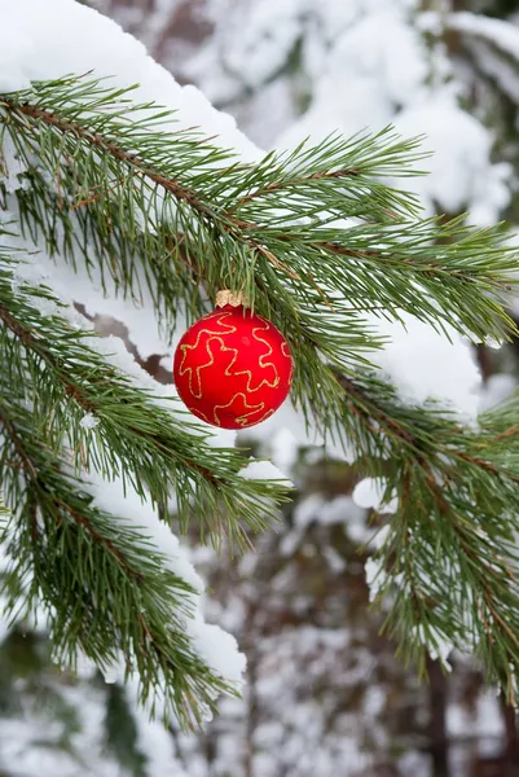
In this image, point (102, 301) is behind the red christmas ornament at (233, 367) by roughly 0.231 metres.
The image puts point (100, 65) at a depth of 0.781 metres.
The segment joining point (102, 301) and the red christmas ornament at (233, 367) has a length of 0.255 metres.
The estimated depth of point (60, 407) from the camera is 0.676 metres.
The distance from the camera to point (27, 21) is 0.770 metres.
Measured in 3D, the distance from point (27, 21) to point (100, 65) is 0.051 metres.
